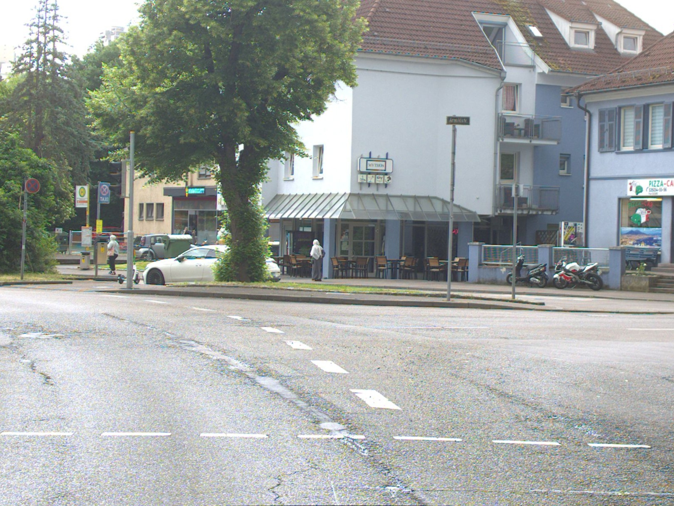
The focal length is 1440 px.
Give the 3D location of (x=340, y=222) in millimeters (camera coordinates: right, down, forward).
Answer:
(139, -1242, 58198)

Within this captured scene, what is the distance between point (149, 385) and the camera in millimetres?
13746

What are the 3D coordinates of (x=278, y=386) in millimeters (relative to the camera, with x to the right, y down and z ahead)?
(-567, 1283, 13943)

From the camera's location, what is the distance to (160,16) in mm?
35284

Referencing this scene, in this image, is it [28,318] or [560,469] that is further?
[28,318]

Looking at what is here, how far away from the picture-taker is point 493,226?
2419 inches

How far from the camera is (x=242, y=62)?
37.6 meters

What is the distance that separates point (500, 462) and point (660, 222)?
47809mm

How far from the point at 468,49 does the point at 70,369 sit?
44.7 meters

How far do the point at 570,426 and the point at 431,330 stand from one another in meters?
12.0

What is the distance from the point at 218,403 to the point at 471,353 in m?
6.99

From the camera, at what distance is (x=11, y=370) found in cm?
1522

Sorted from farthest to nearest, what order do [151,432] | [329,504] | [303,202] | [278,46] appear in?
[303,202]
[278,46]
[151,432]
[329,504]

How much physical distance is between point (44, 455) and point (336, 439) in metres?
2.14

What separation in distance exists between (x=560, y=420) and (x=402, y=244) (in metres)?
45.1

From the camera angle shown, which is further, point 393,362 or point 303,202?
point 303,202

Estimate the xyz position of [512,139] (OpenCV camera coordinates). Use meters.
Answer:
(7.07, -4.54, 58.31)

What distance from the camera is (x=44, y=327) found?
2144 centimetres

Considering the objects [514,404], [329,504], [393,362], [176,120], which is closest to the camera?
[329,504]

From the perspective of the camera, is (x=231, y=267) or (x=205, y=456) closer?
(x=205, y=456)

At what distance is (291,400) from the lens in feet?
41.8

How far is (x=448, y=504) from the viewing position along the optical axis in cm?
812

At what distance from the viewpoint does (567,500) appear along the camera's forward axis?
834 cm
